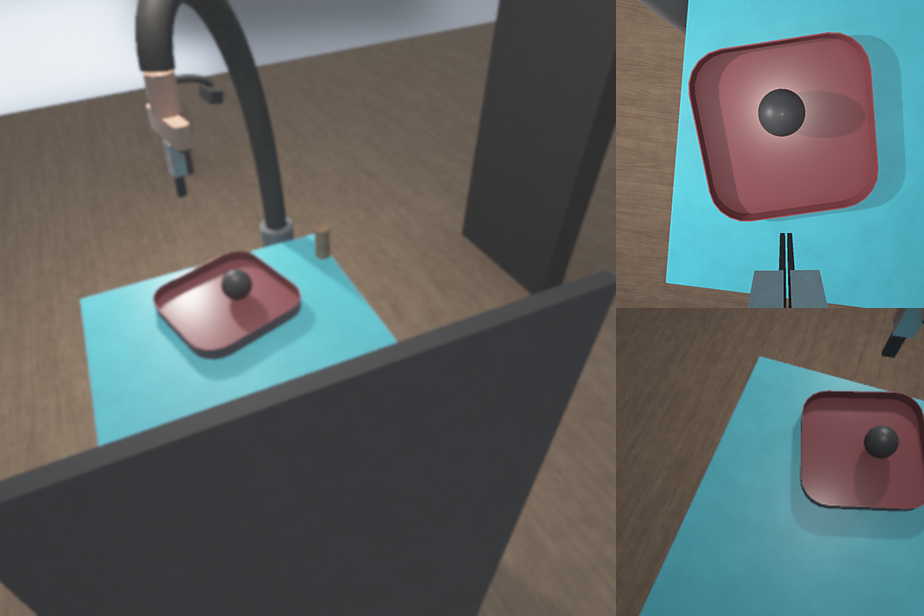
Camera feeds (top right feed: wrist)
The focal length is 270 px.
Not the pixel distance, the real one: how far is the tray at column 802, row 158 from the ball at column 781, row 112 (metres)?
Approx. 0.114 metres
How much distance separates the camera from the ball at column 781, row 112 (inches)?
Approx. 14.4 inches
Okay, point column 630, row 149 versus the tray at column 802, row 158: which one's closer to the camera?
The tray at column 802, row 158
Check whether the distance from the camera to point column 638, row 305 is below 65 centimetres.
No
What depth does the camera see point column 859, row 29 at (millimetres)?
Approx. 412 millimetres
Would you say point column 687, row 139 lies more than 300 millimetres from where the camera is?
Yes
